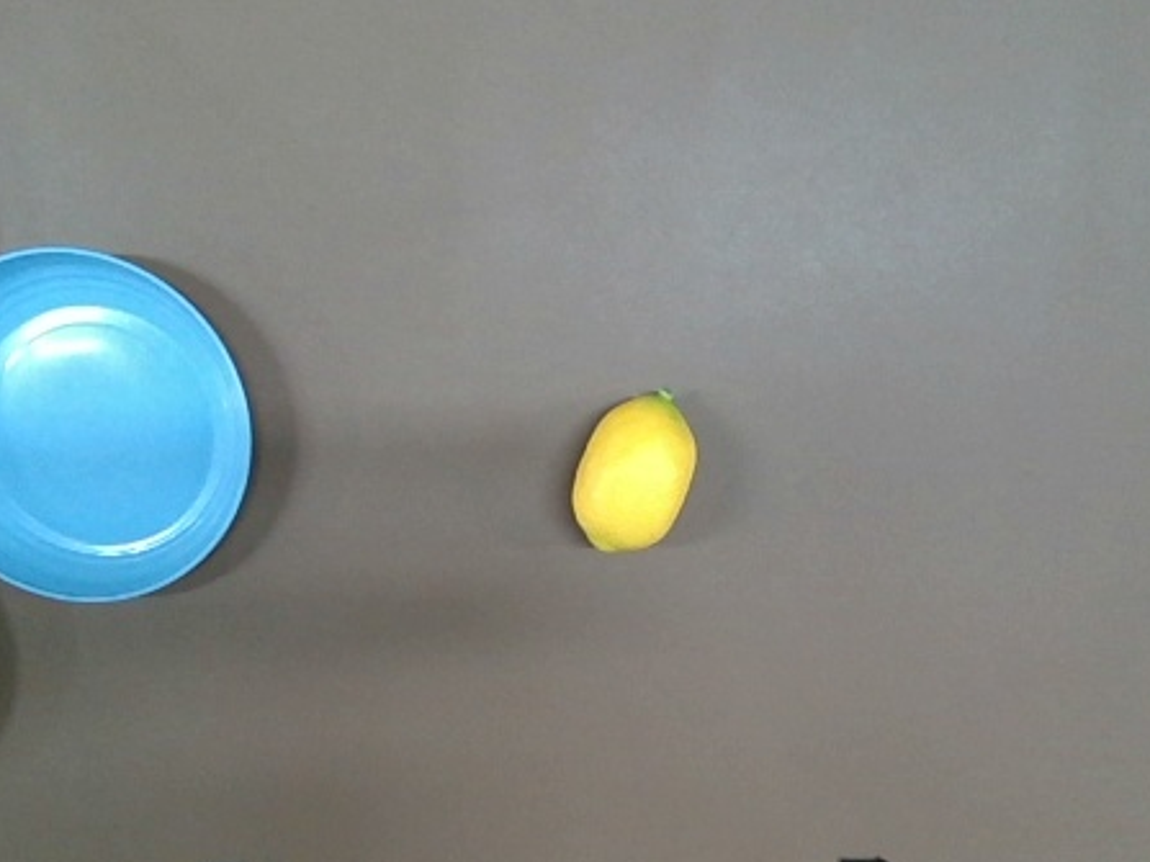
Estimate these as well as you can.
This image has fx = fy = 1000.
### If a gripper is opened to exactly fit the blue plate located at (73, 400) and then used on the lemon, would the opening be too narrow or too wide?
Too wide.

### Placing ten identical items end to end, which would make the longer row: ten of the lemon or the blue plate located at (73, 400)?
The blue plate.

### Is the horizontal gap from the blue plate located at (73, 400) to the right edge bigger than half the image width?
Yes.

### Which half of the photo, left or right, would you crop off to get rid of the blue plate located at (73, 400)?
Left.

